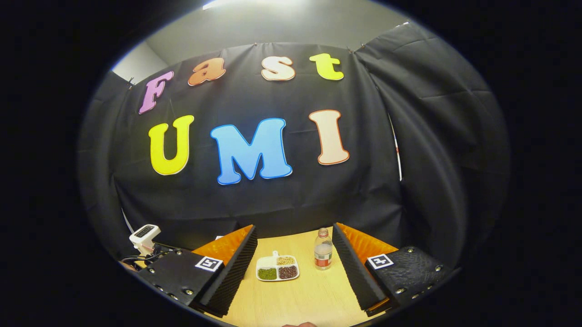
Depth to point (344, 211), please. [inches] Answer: 27.6in
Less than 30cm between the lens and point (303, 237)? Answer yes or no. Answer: no
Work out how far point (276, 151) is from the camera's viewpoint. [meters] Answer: 0.632m
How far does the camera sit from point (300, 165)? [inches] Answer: 25.8in
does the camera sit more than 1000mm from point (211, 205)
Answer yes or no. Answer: no
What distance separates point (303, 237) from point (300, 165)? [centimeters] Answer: 39.4cm
